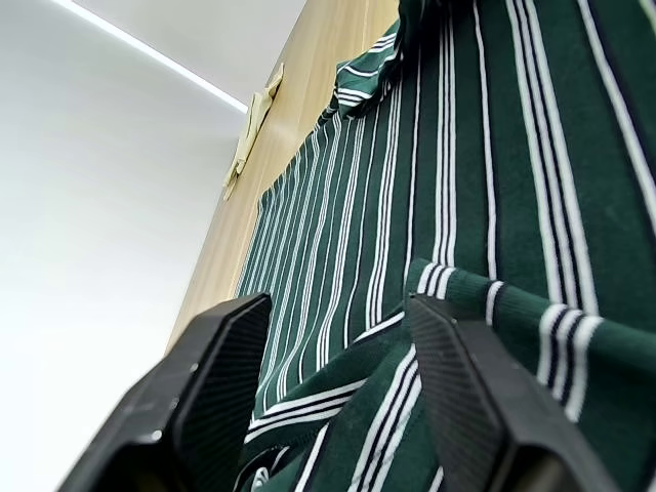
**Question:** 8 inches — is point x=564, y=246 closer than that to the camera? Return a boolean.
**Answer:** True

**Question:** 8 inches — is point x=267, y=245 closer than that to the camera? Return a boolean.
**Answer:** False

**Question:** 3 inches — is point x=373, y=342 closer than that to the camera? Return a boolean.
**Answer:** False

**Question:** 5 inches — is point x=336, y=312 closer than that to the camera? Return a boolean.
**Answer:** False

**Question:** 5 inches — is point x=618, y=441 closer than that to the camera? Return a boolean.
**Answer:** True

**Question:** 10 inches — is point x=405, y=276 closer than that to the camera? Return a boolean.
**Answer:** True

